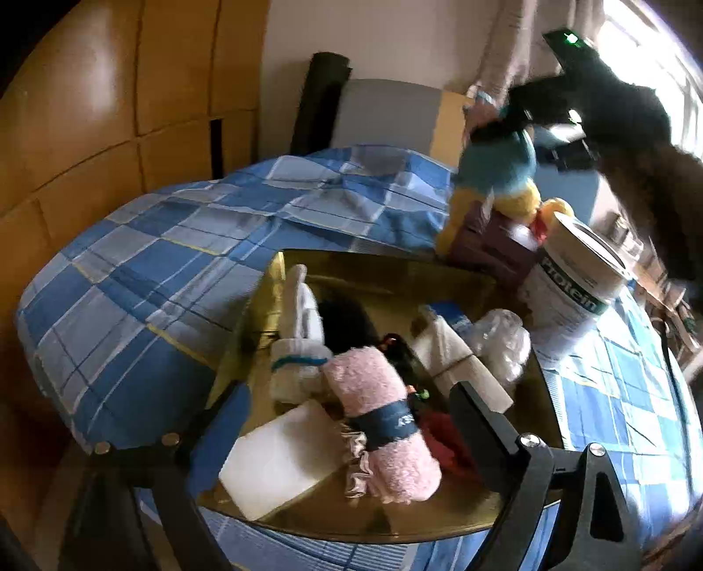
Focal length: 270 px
range offset the gold tray seen at (x=396, y=272) behind the white protein tub seen at (x=571, y=290) = 10.8cm
the blue checked bedspread seen at (x=153, y=272) or the yellow bear plush seen at (x=523, y=204) farther away = The blue checked bedspread
greater camera distance (the toy seen at (x=500, y=163), the maroon box seen at (x=487, y=246)) = The maroon box
Distance (the yellow bear plush seen at (x=523, y=204), the toy seen at (x=500, y=163)) = 10.7cm
viewer distance to the rolled pink towel seen at (x=382, y=421) = 16.6cm
the surface at (x=265, y=515) range from camera = 14.3cm
